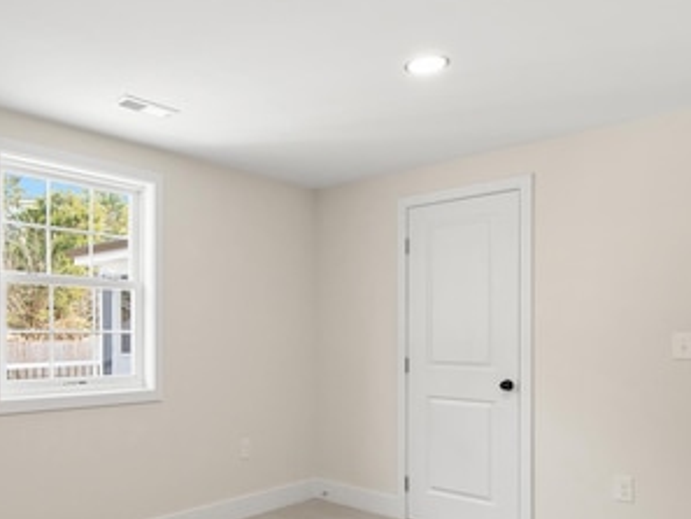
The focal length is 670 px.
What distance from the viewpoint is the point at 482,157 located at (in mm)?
4253

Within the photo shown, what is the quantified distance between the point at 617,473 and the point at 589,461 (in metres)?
0.14

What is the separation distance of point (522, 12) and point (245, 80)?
1.12m

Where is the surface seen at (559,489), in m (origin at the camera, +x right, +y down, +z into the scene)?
(1.15, 1.27, 3.75)

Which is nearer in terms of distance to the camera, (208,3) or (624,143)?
(208,3)

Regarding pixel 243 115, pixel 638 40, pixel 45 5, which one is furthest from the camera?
pixel 243 115

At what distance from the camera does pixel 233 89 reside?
3074 mm

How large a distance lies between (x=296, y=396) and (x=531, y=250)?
1877 mm

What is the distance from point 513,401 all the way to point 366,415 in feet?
3.50

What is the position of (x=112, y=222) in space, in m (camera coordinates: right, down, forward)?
(-1.35, -0.21, 3.78)

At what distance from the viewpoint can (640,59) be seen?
2.97 metres

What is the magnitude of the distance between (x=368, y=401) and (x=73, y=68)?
2886 millimetres

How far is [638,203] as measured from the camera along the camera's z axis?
3.68 m

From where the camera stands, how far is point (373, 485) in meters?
4.54

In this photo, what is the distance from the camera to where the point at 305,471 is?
4.77 meters

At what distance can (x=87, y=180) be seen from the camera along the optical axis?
11.9 ft

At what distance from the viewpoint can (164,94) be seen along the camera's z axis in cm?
308

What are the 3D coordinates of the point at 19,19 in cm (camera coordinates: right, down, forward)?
(-114, -83, 233)

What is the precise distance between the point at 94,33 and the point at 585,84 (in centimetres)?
206

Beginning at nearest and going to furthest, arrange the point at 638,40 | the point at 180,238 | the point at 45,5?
the point at 45,5 < the point at 638,40 < the point at 180,238

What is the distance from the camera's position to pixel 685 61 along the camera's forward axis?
301cm

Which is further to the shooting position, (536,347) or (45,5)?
(536,347)

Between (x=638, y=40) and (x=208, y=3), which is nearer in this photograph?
(x=208, y=3)
